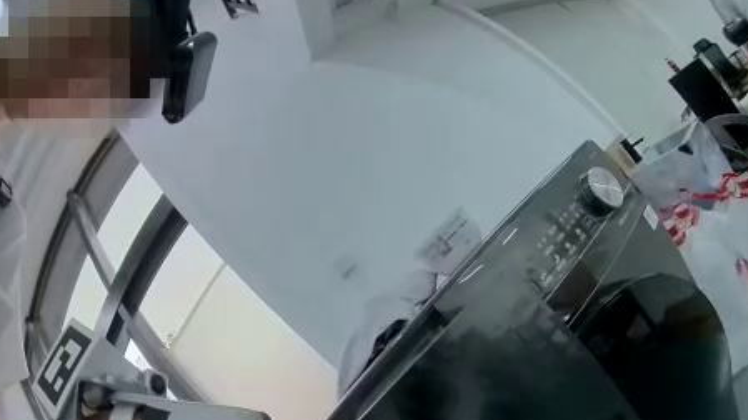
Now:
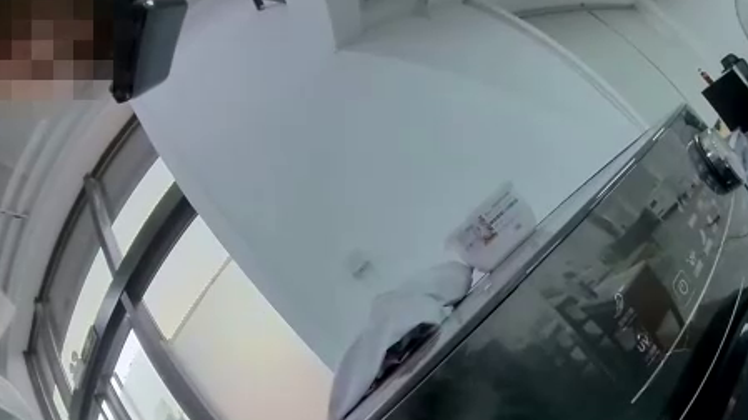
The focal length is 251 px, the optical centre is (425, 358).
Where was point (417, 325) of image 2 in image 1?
[393, 322]
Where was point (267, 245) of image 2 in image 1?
[262, 255]
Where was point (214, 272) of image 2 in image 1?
[209, 278]
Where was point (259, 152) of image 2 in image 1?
[246, 167]
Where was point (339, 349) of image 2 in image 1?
[338, 347]
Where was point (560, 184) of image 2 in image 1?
[524, 182]
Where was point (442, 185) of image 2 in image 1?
[416, 191]
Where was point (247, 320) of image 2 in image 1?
[245, 323]
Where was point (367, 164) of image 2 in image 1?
[347, 175]
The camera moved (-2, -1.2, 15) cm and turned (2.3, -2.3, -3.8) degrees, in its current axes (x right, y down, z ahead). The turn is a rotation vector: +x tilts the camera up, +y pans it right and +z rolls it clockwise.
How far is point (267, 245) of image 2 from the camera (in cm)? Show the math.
In image 1: (262, 255)
Lens distortion: too large to triangulate
Depth ≈ 91.9 cm
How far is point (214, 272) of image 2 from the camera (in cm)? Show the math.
In image 1: (209, 278)
Lens distortion: too large to triangulate
Depth ≈ 122.0 cm
